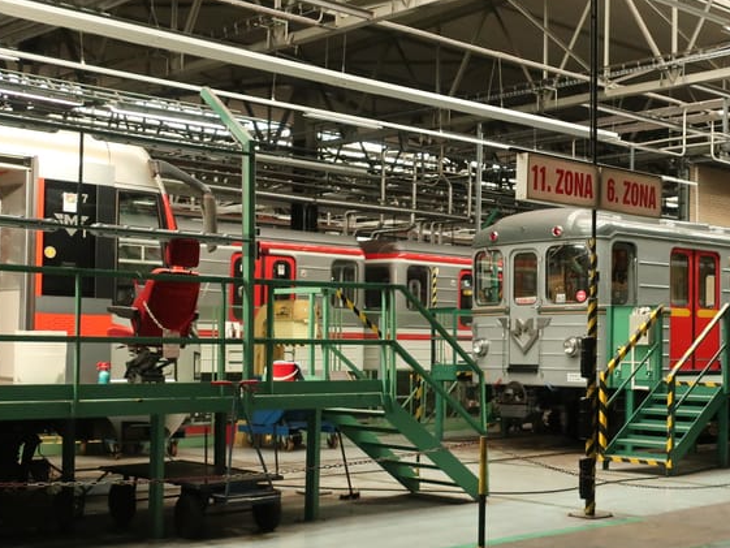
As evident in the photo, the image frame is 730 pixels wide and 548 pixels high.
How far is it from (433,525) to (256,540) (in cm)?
181

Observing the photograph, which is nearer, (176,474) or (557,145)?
(176,474)

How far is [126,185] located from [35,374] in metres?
2.20

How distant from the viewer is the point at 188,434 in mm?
18455

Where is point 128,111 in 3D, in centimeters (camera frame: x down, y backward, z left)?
(-247, -1723, 358)

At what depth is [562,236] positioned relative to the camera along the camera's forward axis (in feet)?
55.8

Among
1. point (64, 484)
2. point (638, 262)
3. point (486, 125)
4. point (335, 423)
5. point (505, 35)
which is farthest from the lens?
point (486, 125)

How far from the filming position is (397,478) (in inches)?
491

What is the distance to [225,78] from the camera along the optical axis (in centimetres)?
2332

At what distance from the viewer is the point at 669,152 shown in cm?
2254

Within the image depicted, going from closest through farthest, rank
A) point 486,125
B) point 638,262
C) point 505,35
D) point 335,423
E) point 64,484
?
point 64,484 < point 335,423 < point 638,262 < point 505,35 < point 486,125

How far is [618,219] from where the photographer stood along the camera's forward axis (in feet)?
53.9

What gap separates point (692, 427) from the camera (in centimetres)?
1438

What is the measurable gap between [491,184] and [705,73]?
9.38 m

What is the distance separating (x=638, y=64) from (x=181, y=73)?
317 inches

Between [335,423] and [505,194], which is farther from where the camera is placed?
[505,194]

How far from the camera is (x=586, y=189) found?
10207mm

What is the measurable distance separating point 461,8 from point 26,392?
13.0 m

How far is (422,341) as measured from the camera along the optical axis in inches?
828

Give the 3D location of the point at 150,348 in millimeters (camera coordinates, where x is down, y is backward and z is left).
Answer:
(682, -10321, 1956)

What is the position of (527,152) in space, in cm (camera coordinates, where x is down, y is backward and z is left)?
(-108, -981, -145)

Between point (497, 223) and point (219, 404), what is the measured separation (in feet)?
31.1
